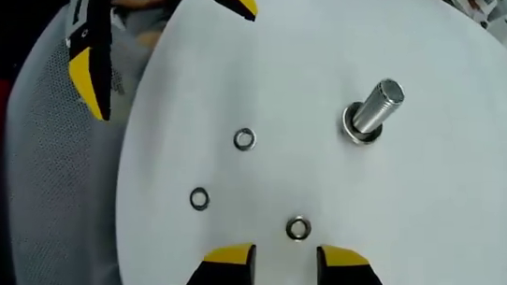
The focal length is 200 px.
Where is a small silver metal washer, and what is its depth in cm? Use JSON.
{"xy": [296, 228], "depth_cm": 14.5}
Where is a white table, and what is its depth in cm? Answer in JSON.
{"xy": [345, 16], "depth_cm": 19.7}
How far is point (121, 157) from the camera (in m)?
0.164
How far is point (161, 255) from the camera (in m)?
0.141
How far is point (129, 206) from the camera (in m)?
0.151
